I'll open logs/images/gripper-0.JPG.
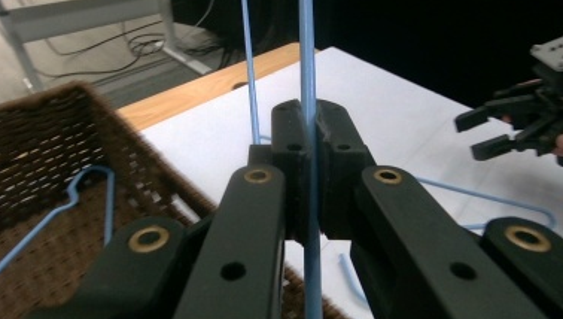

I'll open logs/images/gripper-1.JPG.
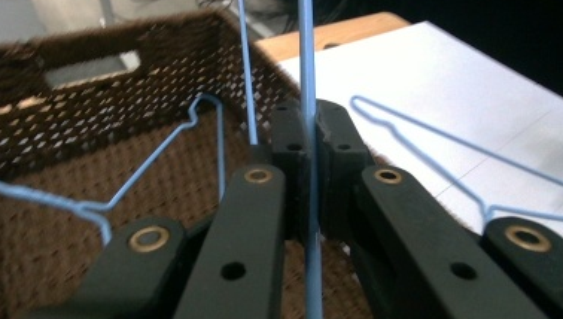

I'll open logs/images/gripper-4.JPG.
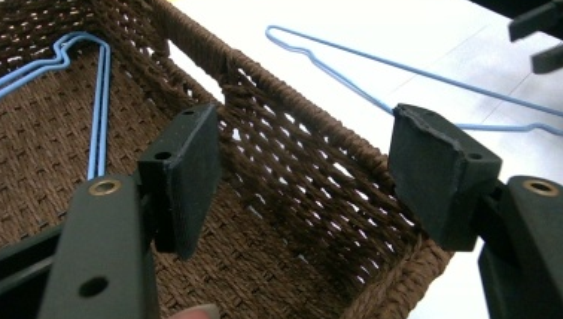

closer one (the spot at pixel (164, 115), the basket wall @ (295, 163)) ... basket wall @ (295, 163)
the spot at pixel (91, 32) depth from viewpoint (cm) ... 34
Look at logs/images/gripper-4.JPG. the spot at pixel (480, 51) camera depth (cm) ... 44
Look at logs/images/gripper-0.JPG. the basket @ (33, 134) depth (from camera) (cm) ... 31
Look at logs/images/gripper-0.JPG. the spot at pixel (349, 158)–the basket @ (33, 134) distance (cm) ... 35
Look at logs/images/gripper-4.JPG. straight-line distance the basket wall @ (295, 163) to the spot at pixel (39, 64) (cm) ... 24
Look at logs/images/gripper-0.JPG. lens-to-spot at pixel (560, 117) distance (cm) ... 35
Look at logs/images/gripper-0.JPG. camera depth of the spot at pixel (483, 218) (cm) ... 40
